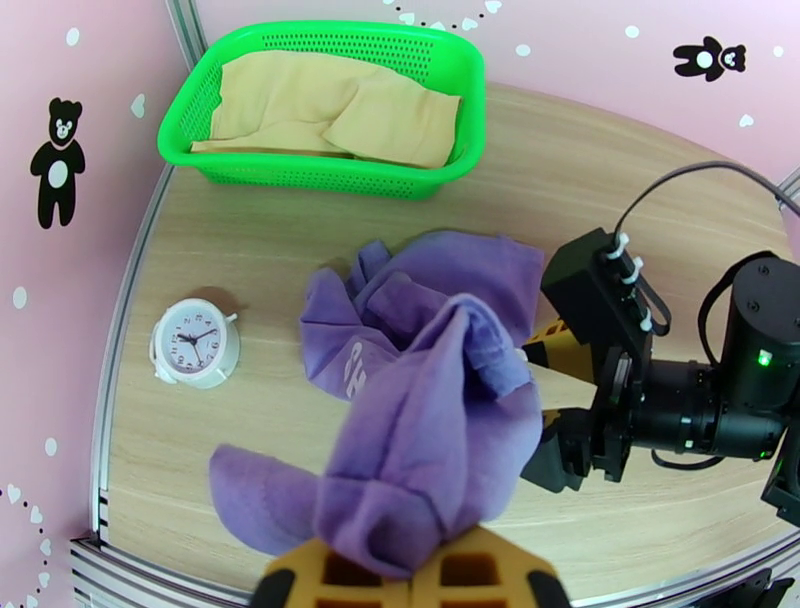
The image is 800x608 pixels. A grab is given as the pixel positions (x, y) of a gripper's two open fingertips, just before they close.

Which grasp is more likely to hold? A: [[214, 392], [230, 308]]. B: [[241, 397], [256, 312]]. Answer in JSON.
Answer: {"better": "A", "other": "slips"}

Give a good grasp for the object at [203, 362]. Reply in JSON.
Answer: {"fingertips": [[197, 391], [229, 312]]}

